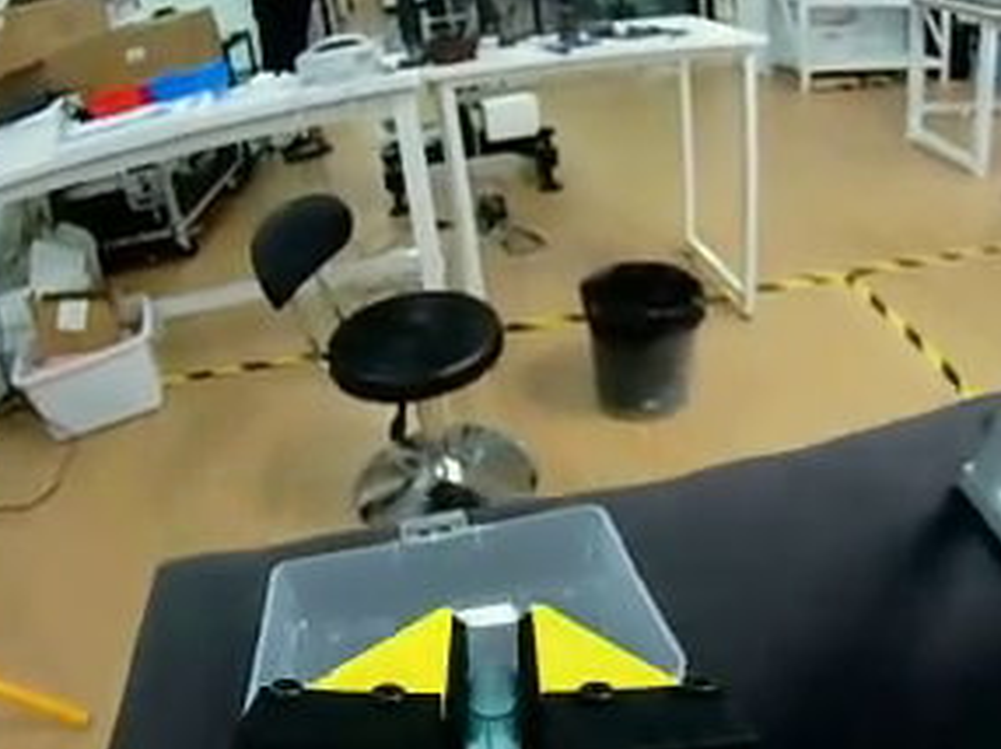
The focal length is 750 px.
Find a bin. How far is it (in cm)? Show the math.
Position in the image: (649, 372)
Edges: (644, 264), (644, 414)
Size in the image = 414 - 264 = 150 px
True size ≈ 33.0 cm
Distance from the camera = focal length × true size / size in the image = 750 × 33.0 / 150 = 165.0 cm
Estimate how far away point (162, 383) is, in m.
1.98
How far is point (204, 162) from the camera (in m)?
3.03
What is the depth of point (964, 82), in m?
3.87
